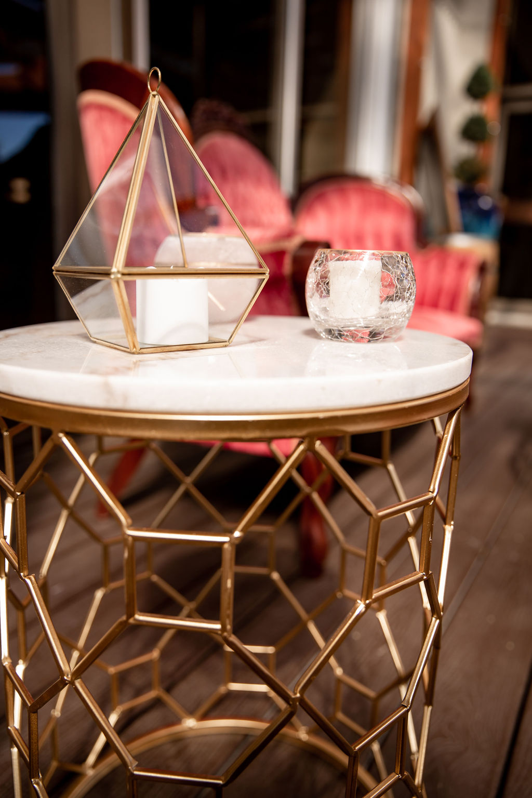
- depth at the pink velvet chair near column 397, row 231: 2.15 m
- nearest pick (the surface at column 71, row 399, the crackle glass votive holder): the surface at column 71, row 399
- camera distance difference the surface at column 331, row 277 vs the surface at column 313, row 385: 0.15 m
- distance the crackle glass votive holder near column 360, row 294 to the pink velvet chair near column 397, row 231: 1.52 m
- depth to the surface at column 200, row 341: 0.68 m
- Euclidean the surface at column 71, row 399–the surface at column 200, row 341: 0.16 m
